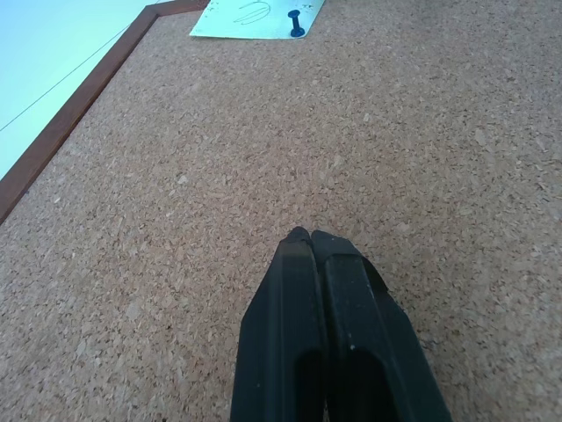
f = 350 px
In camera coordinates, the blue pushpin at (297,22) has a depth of 186 mm.
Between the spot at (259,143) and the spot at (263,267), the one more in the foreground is the spot at (263,267).
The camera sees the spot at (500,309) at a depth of 86 mm.
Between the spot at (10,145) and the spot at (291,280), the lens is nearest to the spot at (291,280).
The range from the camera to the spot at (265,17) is 208 mm.
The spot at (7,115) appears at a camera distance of 233 mm.
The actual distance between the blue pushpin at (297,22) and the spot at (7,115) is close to 206 mm.
